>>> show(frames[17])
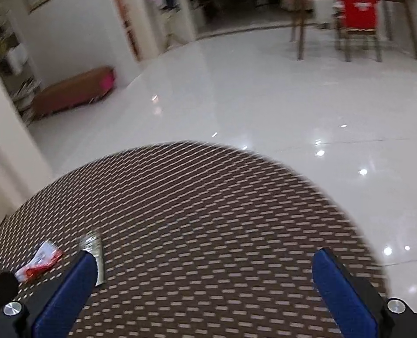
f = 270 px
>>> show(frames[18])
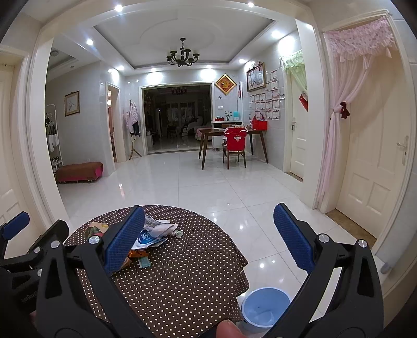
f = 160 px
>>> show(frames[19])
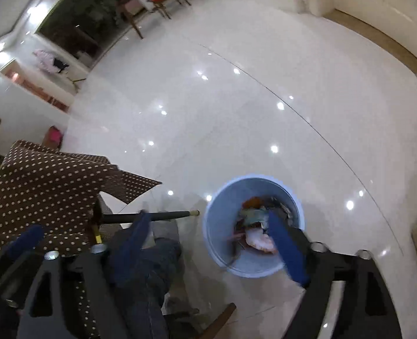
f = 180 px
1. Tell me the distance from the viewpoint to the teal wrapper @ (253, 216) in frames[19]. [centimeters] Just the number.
54.2
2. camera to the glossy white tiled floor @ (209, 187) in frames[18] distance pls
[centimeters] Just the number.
241.0
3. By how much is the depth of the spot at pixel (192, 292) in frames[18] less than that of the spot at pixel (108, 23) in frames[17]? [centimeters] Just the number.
248.4
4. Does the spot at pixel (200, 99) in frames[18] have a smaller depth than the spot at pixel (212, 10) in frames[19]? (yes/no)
no
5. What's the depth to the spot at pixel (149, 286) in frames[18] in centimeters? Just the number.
26.1
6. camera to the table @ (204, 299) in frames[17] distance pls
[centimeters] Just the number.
21.9
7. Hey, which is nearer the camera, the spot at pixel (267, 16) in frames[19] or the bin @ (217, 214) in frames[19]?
bin @ (217, 214) in frames[19]
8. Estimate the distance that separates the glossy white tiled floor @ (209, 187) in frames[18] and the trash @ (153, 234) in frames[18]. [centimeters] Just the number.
201.9
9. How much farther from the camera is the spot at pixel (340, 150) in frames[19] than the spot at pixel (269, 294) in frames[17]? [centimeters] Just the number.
35.0
